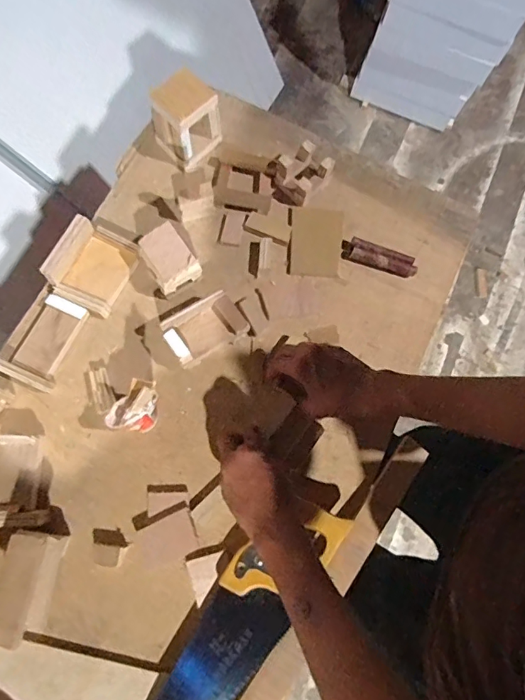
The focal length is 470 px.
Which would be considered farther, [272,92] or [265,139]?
[272,92]

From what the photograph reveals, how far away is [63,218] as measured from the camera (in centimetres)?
116.6

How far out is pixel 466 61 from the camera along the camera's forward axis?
1.401 metres

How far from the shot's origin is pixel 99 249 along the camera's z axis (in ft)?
2.149

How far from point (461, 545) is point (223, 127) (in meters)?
0.688

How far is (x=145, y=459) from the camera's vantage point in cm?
60.8

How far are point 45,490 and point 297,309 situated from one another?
40.8 cm

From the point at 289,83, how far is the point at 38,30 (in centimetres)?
93.5

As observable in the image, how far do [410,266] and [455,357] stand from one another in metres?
0.920

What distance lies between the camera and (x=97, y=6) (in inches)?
49.27

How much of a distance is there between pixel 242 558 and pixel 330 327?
0.328 m

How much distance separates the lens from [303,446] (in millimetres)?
637

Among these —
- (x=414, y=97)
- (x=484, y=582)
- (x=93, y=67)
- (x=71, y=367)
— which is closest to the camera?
(x=484, y=582)

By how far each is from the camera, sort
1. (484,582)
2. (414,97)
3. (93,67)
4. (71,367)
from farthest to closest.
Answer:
(414,97) > (93,67) > (71,367) > (484,582)

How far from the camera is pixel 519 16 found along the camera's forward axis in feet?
4.090

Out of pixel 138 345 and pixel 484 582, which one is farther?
pixel 138 345

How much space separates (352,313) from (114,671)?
53.7 centimetres

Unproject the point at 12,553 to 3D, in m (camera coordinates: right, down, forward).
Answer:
(-0.263, 0.214, 0.495)

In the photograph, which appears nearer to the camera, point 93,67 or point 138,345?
point 138,345

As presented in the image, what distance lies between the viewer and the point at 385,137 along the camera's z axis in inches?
65.81

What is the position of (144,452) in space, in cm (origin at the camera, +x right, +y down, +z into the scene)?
(-15.3, 13.3, 61.1)

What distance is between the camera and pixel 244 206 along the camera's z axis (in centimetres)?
70.1

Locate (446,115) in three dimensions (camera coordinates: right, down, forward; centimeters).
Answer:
(64.7, -82.1, 164.6)
